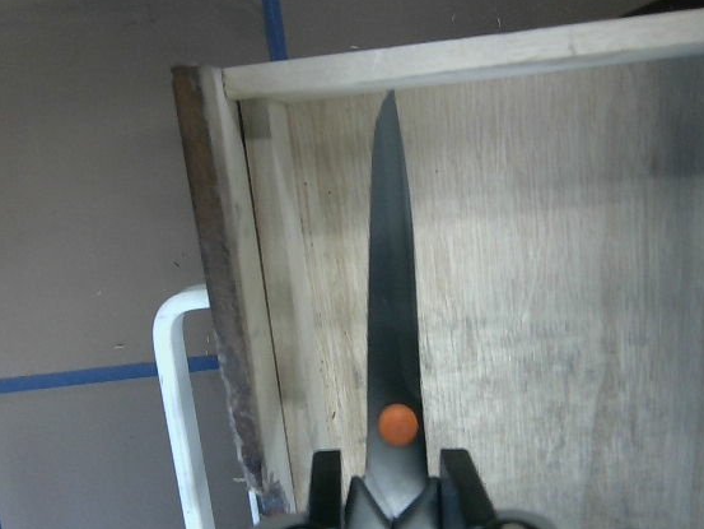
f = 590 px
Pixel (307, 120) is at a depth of 23.5 centimeters.
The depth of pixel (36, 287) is 36.3 centimeters.
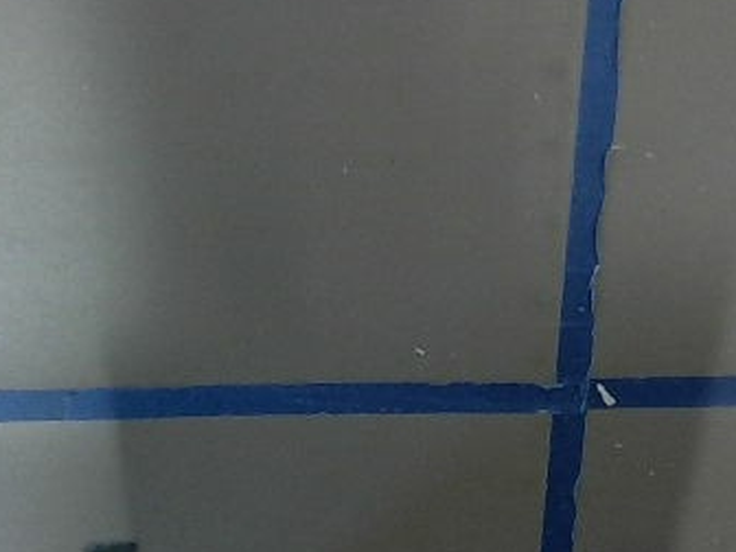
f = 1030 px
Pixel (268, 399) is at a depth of 28.7 centimeters.
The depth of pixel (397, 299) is 27.7 centimeters.
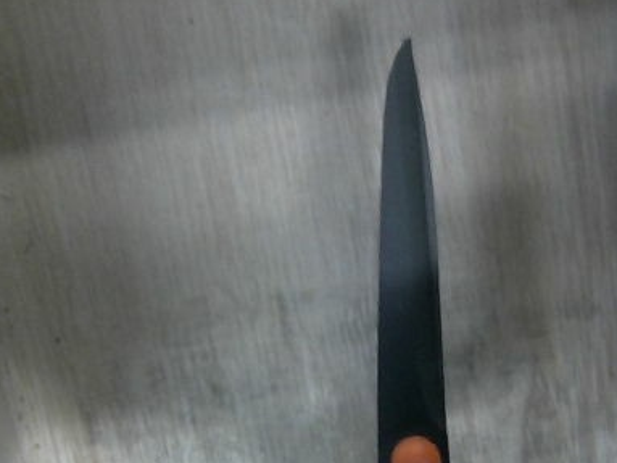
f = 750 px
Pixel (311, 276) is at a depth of 17.0 centimeters.
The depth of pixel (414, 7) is 16.3 centimeters.
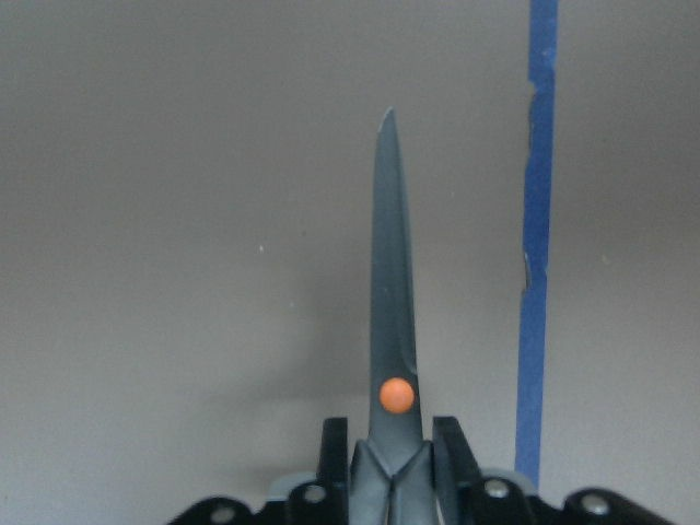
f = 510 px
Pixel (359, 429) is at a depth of 20.9 centimeters.
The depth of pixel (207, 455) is 21.3 centimeters.
